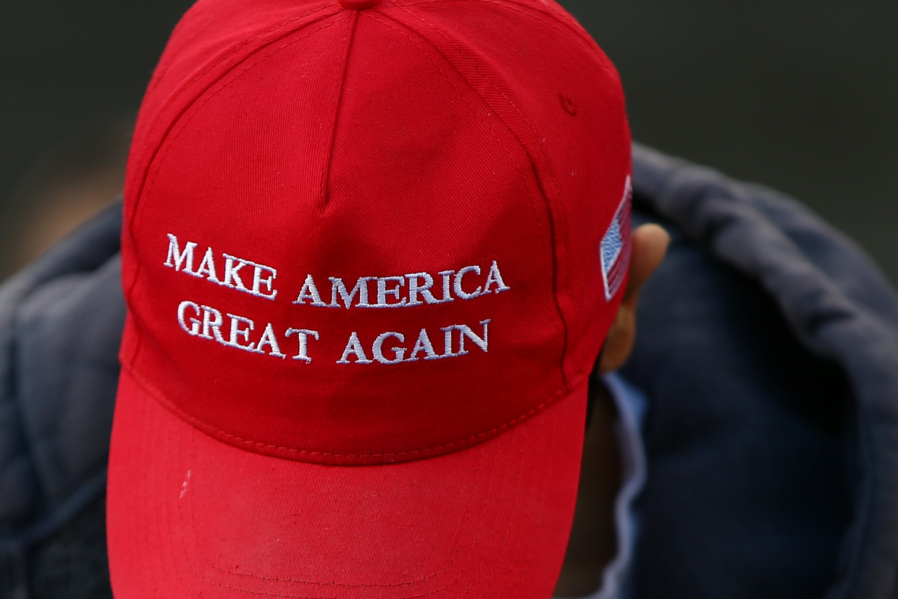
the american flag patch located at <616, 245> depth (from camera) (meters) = 0.670
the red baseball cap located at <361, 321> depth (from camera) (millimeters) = 622
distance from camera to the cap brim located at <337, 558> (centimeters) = 63.1
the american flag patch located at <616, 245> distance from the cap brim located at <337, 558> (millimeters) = 161
